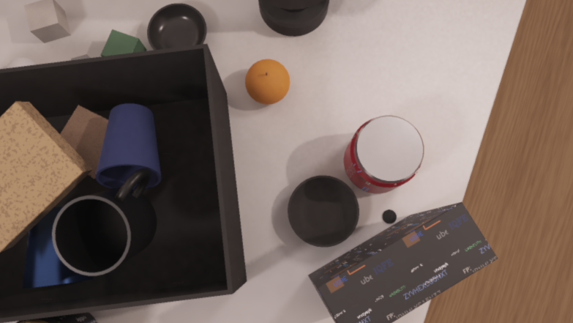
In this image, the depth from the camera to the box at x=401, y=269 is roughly 44.9cm.
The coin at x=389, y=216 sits 65.0cm from the camera.
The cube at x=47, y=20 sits 65.8cm from the camera.
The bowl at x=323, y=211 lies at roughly 64.9cm from the camera.
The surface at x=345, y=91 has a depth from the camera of 68.2cm.
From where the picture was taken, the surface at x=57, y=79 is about 54.5cm away.
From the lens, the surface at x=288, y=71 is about 68.7cm away.
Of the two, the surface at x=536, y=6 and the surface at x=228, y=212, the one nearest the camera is the surface at x=228, y=212.
